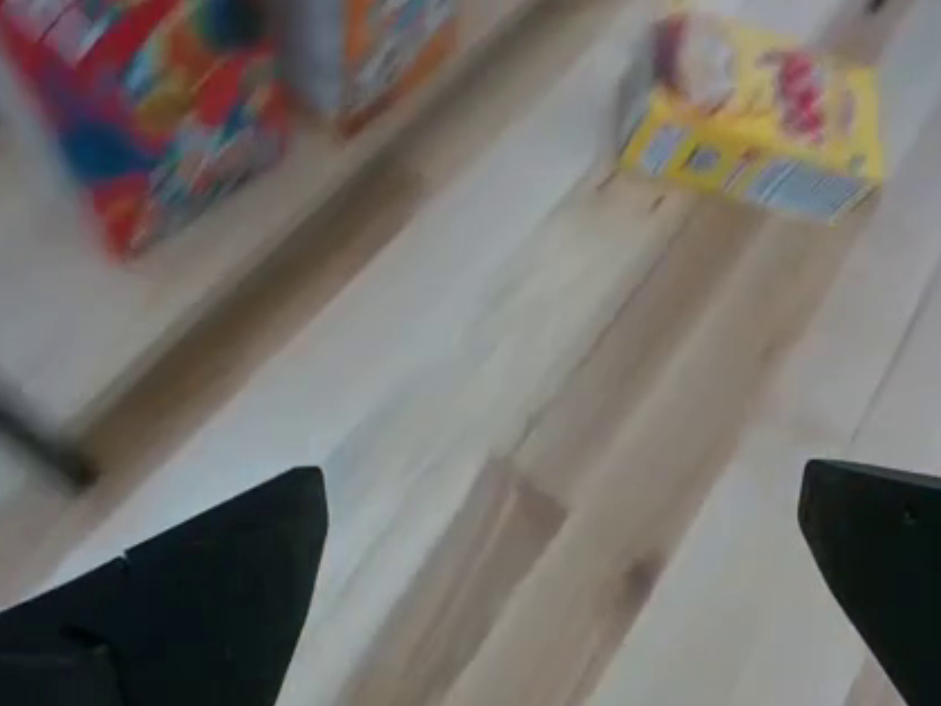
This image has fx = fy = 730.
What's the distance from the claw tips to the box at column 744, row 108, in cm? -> 29 cm
